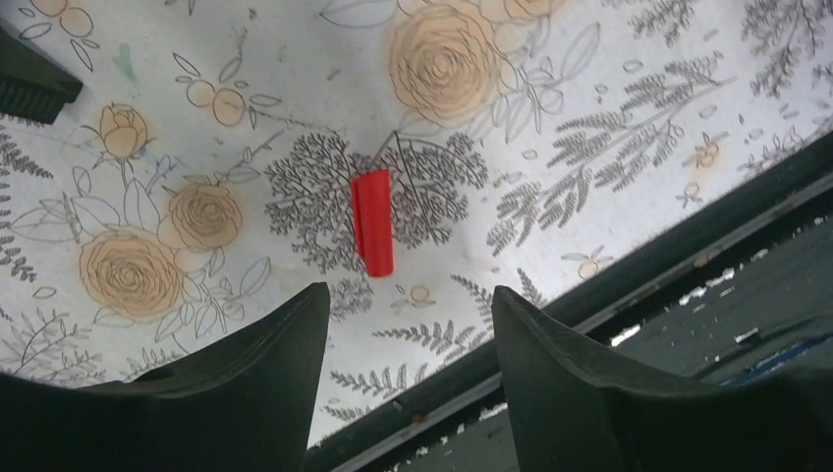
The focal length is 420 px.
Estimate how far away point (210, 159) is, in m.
0.154
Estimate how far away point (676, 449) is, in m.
0.051
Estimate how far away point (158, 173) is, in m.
0.154
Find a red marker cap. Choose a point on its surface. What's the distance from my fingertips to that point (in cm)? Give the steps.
Where the fingertips would meet: pixel (412, 294), depth ≈ 14.9 cm
Red marker cap: pixel (371, 184), depth ≈ 15.4 cm
Ahead = object depth - fingertip depth = 15.4 - 14.9 = 0.5 cm
Right of the fingertips ≈ -1.5 cm
Down from the fingertips ≈ -3.9 cm
Distance = √(ahead² + right² + down²) = √(0.5² + (-1.5)² + (-3.9)²) = 4.2 cm
